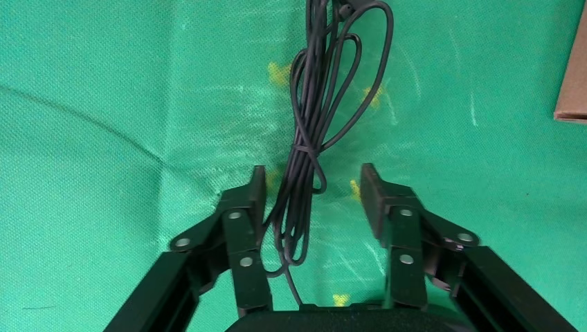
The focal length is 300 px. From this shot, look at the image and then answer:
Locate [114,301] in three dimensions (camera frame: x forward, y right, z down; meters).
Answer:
(0.168, -0.102, 0.074)

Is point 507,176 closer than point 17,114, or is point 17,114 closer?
point 17,114

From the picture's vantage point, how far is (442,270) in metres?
0.108

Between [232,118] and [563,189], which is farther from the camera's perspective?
[563,189]

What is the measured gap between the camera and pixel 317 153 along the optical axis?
160 mm

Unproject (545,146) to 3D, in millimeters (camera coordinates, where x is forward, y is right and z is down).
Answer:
(210, 176, -16)

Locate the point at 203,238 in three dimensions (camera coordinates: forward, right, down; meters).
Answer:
(0.104, -0.032, 0.024)

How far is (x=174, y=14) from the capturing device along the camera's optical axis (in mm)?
145

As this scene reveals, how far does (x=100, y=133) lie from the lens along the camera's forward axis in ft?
0.488

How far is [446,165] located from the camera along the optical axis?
0.196 meters

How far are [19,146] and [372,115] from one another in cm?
18.2

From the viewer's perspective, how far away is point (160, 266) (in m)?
0.091

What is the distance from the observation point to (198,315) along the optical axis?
182mm

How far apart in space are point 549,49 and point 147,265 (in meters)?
0.282

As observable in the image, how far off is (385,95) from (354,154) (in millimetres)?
39

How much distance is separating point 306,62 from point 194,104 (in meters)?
0.061

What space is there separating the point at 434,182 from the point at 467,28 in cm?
9.6

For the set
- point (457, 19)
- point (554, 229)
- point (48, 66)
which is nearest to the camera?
point (48, 66)

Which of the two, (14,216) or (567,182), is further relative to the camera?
(567,182)

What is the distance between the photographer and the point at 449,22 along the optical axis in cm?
17.5

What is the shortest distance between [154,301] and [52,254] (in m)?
0.119

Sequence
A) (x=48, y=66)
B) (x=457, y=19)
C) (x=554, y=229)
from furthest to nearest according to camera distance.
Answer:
(x=554, y=229) → (x=457, y=19) → (x=48, y=66)

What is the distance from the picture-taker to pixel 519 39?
0.616 ft
